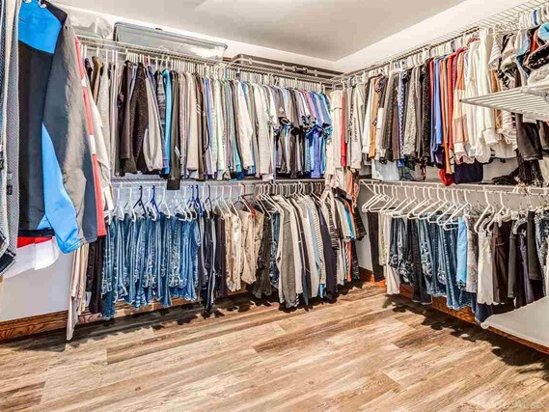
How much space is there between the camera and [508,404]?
5.46 feet

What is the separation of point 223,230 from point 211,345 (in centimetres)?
85

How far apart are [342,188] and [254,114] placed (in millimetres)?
1088

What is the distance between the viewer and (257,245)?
2807 millimetres

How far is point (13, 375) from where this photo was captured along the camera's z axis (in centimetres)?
188

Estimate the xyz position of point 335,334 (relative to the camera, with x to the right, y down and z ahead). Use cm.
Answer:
(44, 92, 240)

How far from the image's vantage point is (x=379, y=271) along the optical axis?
2.99m

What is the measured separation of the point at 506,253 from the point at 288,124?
1796 millimetres

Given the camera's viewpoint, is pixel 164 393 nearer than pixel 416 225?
Yes

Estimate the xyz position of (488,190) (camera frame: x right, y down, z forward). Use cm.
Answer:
(147, -11, 233)

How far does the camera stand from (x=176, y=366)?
2.01m

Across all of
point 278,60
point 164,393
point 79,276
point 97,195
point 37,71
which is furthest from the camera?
point 278,60

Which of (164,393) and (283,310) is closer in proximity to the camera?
(164,393)

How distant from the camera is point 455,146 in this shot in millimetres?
2146

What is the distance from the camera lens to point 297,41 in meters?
3.26

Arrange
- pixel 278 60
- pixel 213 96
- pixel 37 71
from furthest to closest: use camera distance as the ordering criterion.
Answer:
pixel 278 60
pixel 213 96
pixel 37 71

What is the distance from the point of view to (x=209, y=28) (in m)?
2.98

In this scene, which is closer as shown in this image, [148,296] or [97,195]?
[97,195]

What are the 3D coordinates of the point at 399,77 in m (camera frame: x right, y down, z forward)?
(0.94, -0.96, 2.52)

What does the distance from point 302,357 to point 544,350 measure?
1.47 metres

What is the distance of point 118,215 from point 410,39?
2957mm

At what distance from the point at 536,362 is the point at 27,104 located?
281cm

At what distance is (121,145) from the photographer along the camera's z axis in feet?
7.10
